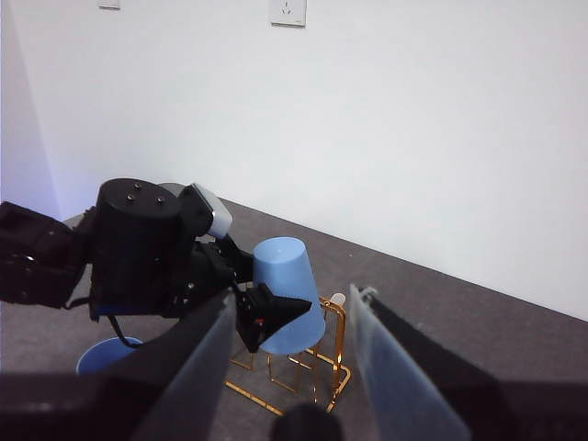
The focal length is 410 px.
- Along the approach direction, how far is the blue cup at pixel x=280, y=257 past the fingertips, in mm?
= 224
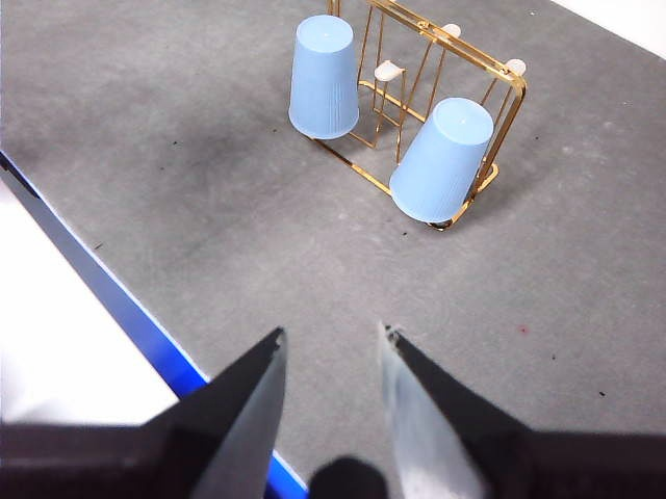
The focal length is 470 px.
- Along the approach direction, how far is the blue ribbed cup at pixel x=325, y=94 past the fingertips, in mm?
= 393
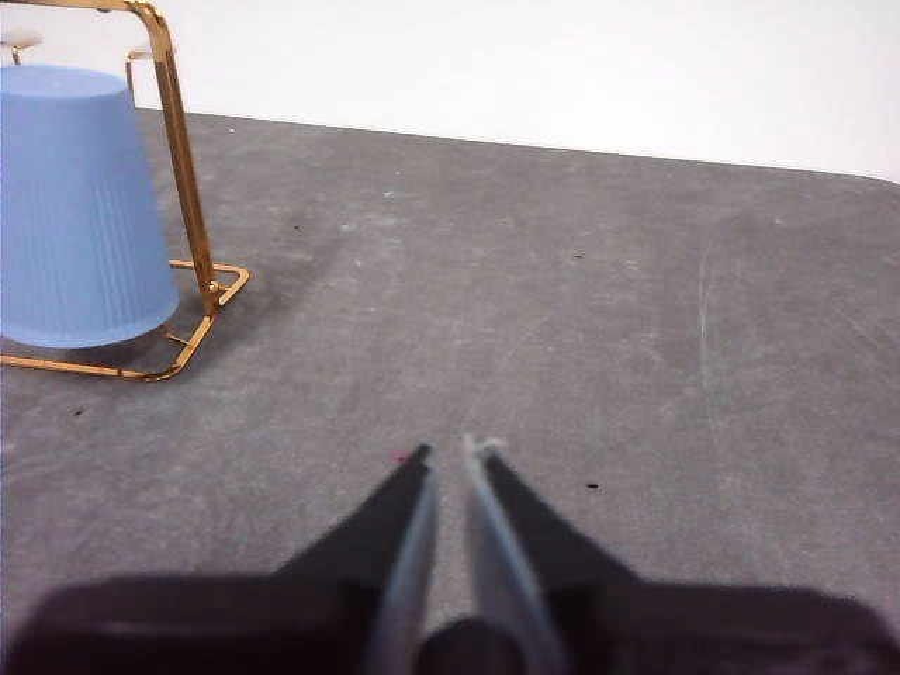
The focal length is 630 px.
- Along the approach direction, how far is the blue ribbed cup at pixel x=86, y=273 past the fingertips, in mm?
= 151
